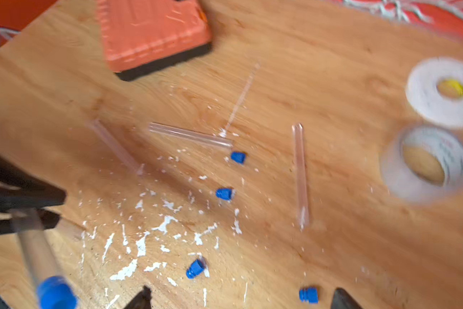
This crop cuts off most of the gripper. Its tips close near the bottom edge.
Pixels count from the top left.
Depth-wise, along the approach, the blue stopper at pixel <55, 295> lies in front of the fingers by 3.4cm.
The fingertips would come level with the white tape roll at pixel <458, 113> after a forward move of 30.2cm.
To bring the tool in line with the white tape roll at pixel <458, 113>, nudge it right.
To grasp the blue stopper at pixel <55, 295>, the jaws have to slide left.
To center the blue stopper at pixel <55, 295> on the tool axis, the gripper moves 11.4cm left and 4.3cm down.
